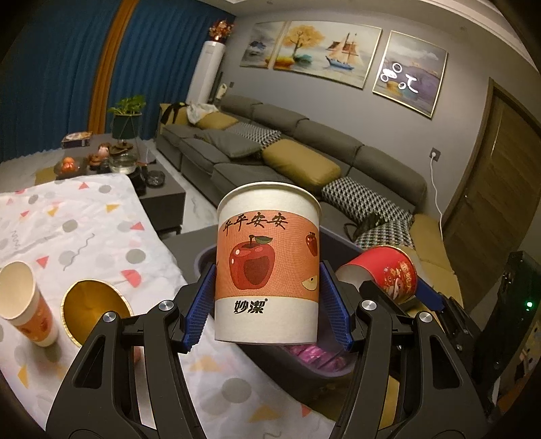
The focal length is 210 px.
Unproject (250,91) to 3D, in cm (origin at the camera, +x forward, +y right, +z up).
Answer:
(239.7, -23.0, 165.4)

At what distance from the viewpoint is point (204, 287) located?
0.088 metres

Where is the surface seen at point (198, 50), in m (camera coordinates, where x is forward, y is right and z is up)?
(2.315, -1.081, 2.592)

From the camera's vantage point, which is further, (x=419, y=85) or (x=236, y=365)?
(x=419, y=85)

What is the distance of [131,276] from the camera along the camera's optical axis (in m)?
0.226

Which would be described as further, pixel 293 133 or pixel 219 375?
pixel 293 133

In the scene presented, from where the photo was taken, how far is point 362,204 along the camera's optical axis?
4.021 ft

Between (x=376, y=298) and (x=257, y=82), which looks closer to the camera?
(x=376, y=298)

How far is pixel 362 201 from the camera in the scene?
1.243m

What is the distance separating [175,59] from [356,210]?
3150 mm

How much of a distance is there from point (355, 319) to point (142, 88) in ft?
10.828

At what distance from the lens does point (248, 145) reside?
5.642 ft

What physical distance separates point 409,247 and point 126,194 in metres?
0.869

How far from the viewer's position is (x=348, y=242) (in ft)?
1.098

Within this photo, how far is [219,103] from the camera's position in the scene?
8.285ft

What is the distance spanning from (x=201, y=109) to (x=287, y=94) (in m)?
1.059

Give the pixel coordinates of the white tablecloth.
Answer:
(84, 236)

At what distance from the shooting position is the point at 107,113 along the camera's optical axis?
191.7 centimetres
